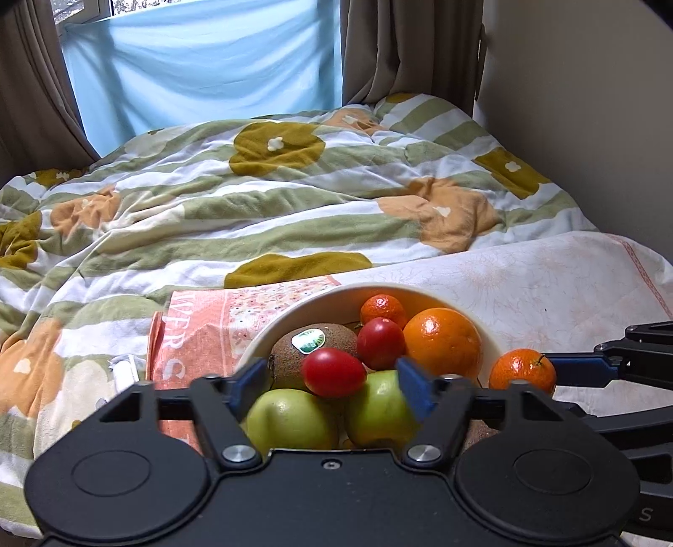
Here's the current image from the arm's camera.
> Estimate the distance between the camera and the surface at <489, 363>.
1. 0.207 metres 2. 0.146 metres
1.
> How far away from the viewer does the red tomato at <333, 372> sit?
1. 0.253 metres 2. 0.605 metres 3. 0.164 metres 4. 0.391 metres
3.
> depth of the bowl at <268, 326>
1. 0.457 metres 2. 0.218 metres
2.
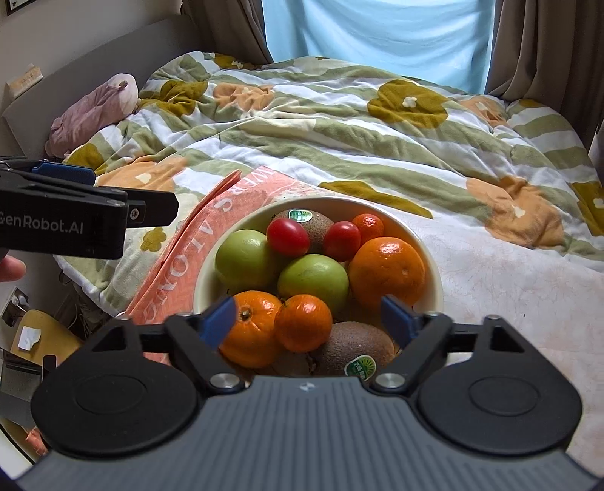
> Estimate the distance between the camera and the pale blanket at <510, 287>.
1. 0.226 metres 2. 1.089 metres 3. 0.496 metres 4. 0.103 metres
1.
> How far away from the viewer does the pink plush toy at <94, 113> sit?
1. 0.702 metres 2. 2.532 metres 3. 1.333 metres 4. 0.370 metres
1.
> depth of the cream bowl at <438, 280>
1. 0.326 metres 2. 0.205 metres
2.
